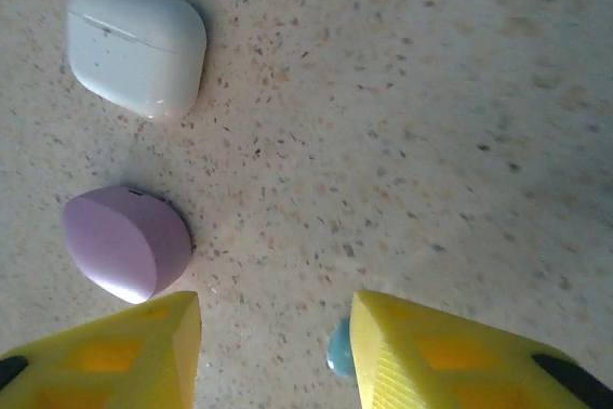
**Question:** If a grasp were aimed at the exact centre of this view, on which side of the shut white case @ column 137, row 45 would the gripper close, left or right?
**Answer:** Right

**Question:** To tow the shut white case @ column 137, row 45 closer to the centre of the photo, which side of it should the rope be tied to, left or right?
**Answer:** Right

